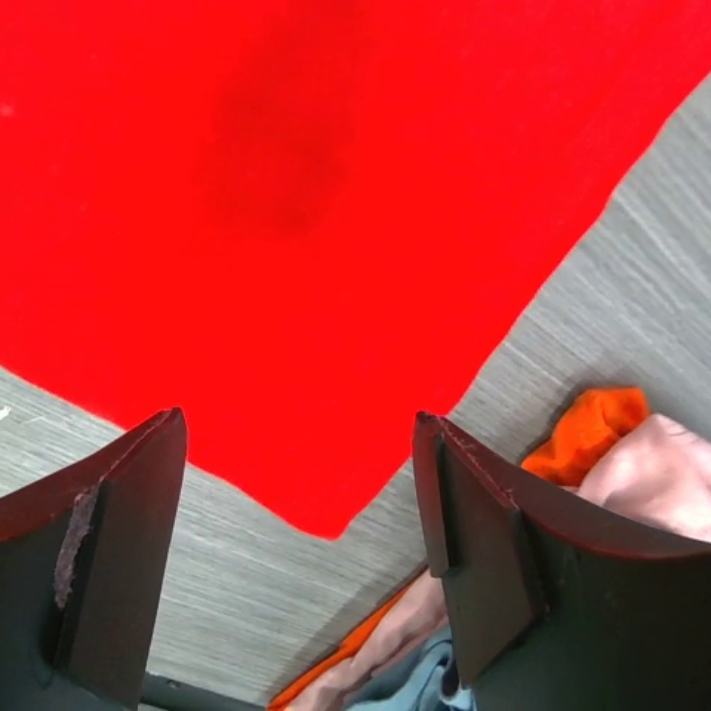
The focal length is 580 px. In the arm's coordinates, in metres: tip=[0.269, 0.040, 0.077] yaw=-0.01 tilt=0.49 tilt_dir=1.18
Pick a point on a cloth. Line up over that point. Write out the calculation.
Cloth: pixel (414, 685)
Going straight down, the gripper lands at: (269, 333)
Offset right in the image ≈ 0.053 m
Offset up in the image ≈ -0.148 m
Image right, in the arm's axes = (cos(yaw), sin(yaw)) = (cos(-0.01), sin(-0.01)) = (1.000, -0.010)
Image up, in the arm's axes = (-sin(yaw), cos(yaw)) = (0.010, 1.000)
Move = offset right · image right + offset up · image up = 0.053 · (1.000, -0.010) + (-0.148) · (0.010, 1.000) = (0.052, -0.149) m
Goal = tip + move = (0.269, 0.040) + (0.052, -0.149) = (0.321, -0.109) m
Length of the move = √(0.052² + (-0.149)²) = 0.158 m
Lined up before moving (within 0.02 m)? 0.158 ≥ 0.02, so no
